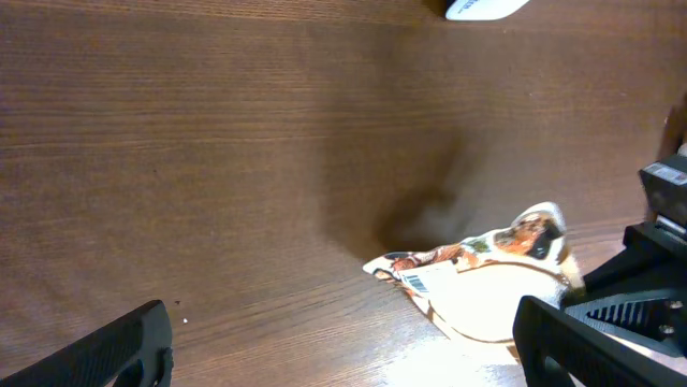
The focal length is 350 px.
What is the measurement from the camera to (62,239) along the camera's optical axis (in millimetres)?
255

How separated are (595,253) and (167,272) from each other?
50.4 cm

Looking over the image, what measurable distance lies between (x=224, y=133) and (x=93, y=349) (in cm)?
24.4

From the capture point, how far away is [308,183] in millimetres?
318

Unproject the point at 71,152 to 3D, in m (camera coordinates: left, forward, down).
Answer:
(0.203, 0.255, -0.031)

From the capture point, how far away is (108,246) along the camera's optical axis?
10.43 inches

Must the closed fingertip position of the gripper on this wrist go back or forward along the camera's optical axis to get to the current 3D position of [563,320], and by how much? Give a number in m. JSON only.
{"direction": "back", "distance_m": 0.018}

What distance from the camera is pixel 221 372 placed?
0.30m

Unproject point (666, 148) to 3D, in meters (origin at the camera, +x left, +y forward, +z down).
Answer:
(-0.466, 0.501, -0.065)

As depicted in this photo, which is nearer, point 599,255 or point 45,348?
point 45,348

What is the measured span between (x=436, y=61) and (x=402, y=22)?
0.175 ft

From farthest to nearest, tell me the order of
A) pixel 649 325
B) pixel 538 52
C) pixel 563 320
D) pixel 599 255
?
1. pixel 599 255
2. pixel 538 52
3. pixel 649 325
4. pixel 563 320

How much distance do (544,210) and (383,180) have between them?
0.473 ft

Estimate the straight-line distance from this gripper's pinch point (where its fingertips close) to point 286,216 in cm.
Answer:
22.3

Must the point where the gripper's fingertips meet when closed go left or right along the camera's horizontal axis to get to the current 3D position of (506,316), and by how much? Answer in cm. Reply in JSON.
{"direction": "right", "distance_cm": 11.9}

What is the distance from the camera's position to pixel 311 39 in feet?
1.04

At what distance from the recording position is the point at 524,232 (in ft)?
0.80

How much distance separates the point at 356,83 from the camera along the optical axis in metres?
0.33

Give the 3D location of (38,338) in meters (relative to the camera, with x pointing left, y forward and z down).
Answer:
(0.224, 0.251, 0.105)

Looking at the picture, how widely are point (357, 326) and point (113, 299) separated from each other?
0.21m

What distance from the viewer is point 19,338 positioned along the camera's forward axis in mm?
248

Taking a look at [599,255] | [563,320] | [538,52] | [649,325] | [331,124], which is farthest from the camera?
[599,255]

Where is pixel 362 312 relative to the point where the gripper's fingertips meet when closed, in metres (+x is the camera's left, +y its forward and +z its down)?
(-0.017, 0.246, 0.082)

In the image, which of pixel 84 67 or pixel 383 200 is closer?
pixel 84 67

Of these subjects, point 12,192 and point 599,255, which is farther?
point 599,255

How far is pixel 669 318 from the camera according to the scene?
0.23 m

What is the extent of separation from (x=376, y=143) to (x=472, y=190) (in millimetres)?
126
